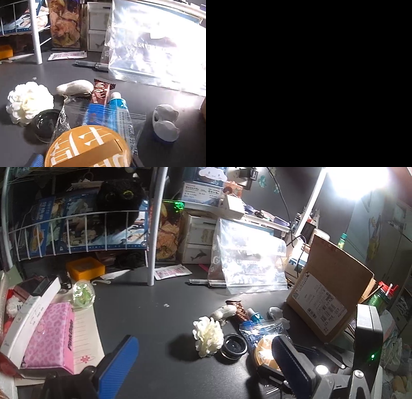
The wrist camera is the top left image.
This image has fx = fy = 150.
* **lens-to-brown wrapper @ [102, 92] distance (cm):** 19.3
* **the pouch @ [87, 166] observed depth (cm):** 9.0
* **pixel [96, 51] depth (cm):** 37.6
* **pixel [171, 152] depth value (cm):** 13.8
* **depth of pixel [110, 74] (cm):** 25.6
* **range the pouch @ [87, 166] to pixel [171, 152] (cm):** 9.9
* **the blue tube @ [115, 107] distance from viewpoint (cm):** 16.8
